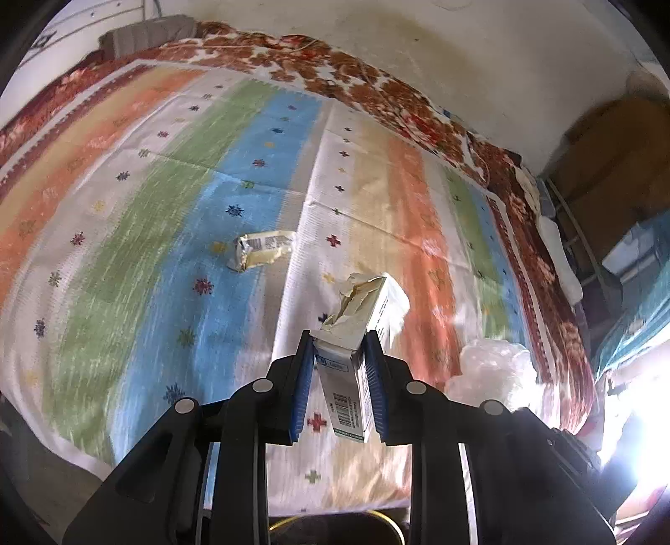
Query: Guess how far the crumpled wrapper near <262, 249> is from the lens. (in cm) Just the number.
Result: 28.0
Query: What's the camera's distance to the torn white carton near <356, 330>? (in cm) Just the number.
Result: 12.0
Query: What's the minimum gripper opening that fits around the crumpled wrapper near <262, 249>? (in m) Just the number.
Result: 0.037
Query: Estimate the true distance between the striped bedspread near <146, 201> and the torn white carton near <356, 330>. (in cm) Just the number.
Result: 32.1
